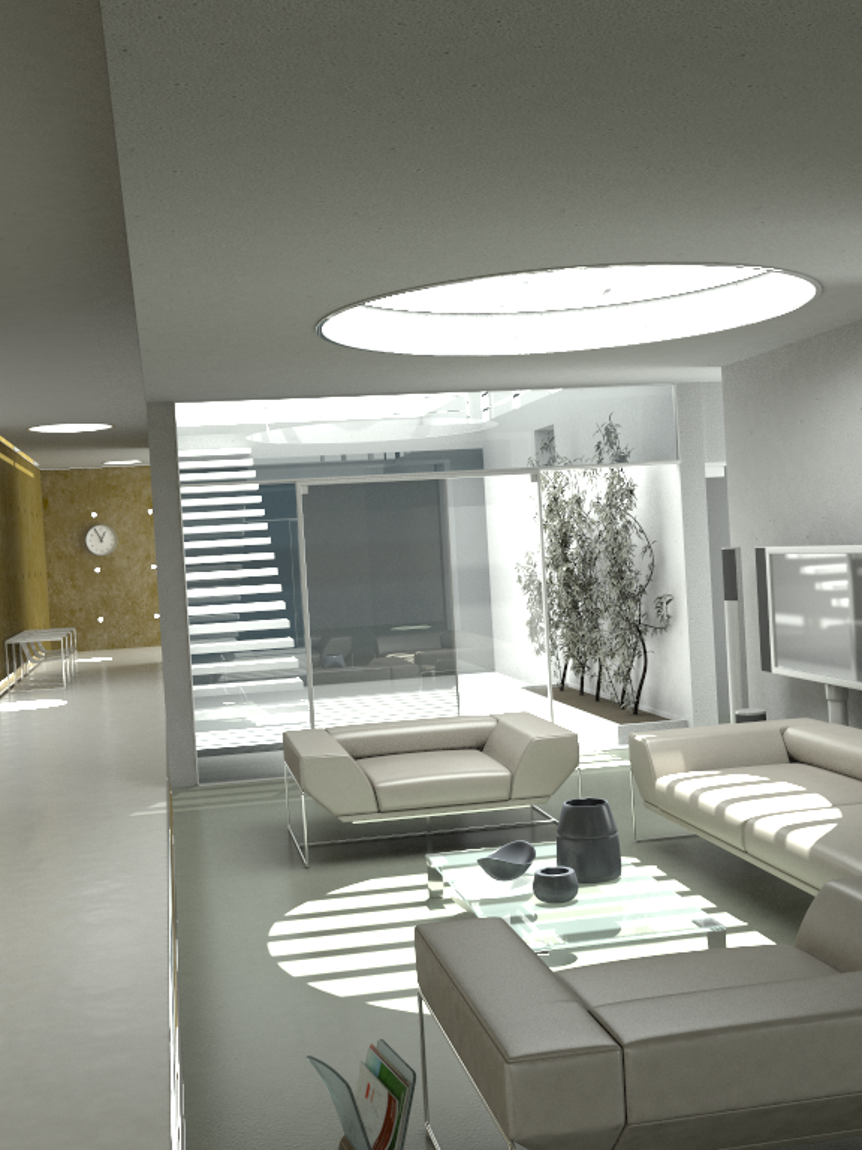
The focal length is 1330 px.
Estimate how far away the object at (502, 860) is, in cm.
553.4
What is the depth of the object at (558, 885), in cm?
517.2
